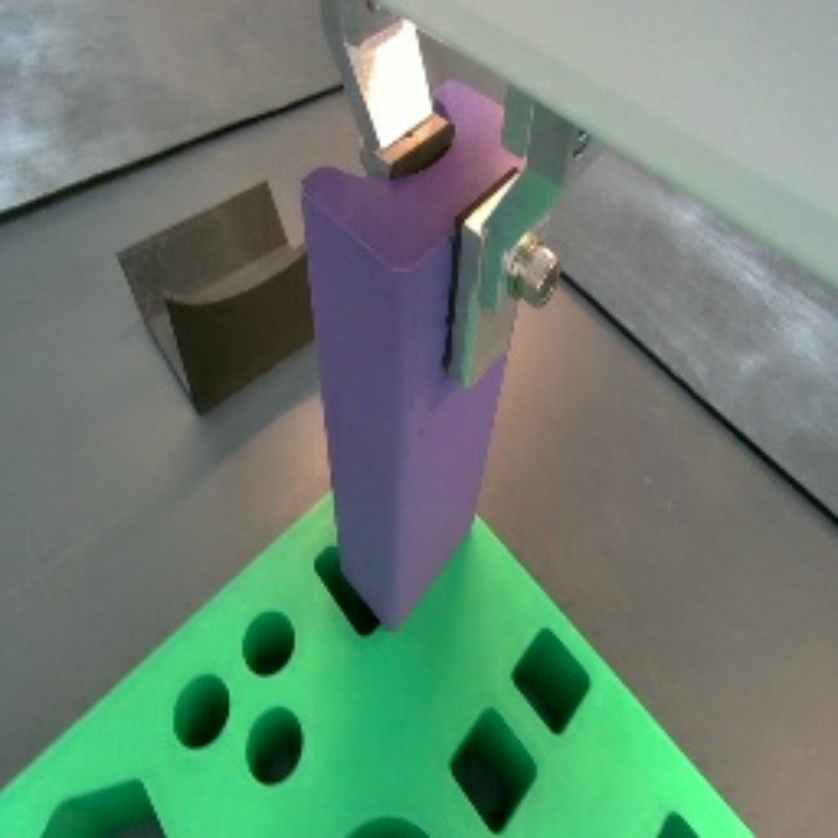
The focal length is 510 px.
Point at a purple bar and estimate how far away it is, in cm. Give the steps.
Position in the image: (407, 446)
Edge pixels: (383, 620), (410, 178)
Span in the image = √((410 − 383)² + (620 − 178)²) = 443 px
True span ≈ 14.3 cm
Distance from the camera = focal length × true span ÷ span in the image = 510 × 14.3 ÷ 443 = 16.5 cm
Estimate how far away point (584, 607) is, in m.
0.290
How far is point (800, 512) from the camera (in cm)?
33.3
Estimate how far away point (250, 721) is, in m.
0.202
